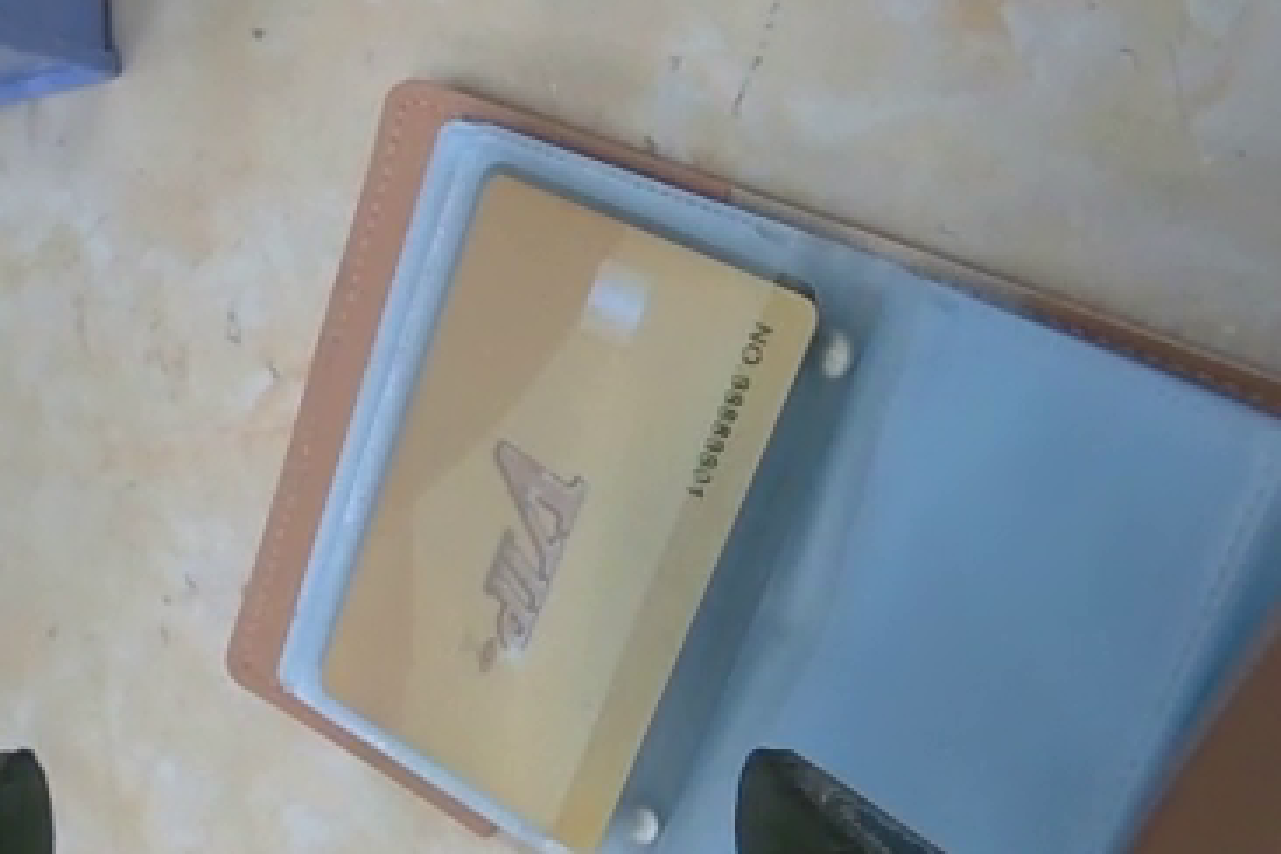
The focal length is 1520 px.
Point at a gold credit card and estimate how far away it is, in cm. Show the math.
Location: (603, 383)
Edge pixels: (442, 765), (657, 237)
Size in pixels = sqrt((657 - 442)^2 + (765 - 237)^2) = 570 px
Real size: about 8.5 cm
Distance from the camera = focal length * real size / size in pixels = 1520 * 8.5 / 570 = 22.7 cm
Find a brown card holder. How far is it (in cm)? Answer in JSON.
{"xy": [1272, 789], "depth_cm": 17.8}
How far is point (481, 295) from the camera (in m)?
0.221
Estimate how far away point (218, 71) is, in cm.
26.3
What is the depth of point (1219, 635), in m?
0.147
